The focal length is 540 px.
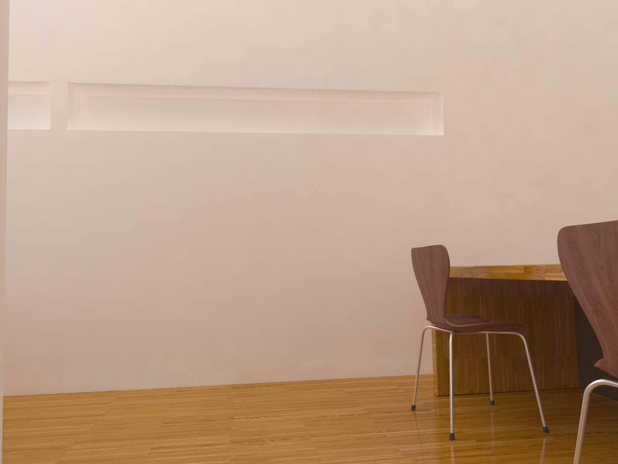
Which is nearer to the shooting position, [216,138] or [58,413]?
[58,413]

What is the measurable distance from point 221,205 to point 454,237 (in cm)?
136

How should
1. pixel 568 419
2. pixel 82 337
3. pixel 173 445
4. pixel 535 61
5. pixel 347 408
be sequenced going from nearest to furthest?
pixel 173 445, pixel 568 419, pixel 347 408, pixel 82 337, pixel 535 61

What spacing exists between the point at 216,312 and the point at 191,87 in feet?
4.13

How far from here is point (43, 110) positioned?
121 inches

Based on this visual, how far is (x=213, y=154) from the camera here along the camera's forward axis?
2.96 meters

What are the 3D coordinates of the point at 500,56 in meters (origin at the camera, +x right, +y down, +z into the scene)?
(1.17, -1.07, 3.25)

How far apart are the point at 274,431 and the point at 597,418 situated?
49.9 inches

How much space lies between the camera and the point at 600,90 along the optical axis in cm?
333

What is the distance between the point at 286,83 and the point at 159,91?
2.39 feet

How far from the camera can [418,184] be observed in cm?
312

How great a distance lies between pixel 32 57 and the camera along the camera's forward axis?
113 inches

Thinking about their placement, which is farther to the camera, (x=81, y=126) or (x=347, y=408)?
(x=81, y=126)

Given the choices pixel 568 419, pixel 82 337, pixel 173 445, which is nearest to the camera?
pixel 173 445

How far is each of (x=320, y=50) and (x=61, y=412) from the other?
2304mm

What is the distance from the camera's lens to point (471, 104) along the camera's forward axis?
3.20 metres

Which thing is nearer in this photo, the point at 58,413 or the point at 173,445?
the point at 173,445

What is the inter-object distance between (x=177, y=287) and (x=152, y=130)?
96 centimetres

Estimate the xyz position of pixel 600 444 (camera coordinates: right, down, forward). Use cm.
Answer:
(98, 72, 181)

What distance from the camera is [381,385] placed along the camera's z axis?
9.15ft

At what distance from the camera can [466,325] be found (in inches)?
77.2

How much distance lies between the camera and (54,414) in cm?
235

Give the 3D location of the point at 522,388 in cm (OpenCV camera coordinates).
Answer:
(103, 75, 258)
